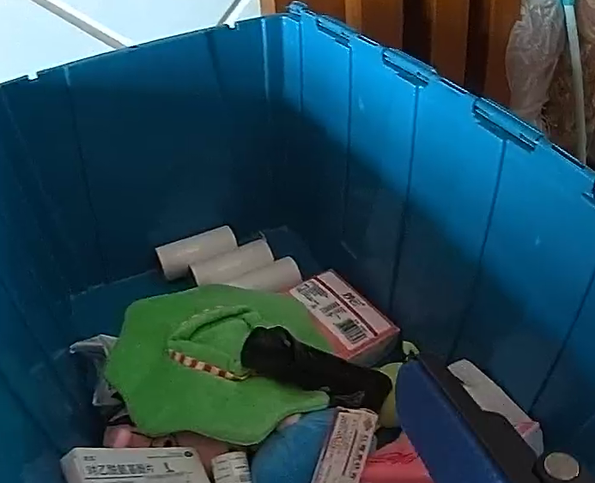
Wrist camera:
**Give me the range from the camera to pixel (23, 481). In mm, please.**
237 mm

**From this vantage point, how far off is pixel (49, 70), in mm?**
465 mm

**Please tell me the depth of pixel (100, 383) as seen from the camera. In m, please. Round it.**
0.45 m

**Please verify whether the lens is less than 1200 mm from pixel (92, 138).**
Yes

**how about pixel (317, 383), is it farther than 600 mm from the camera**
No

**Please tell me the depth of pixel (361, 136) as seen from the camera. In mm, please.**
506 mm

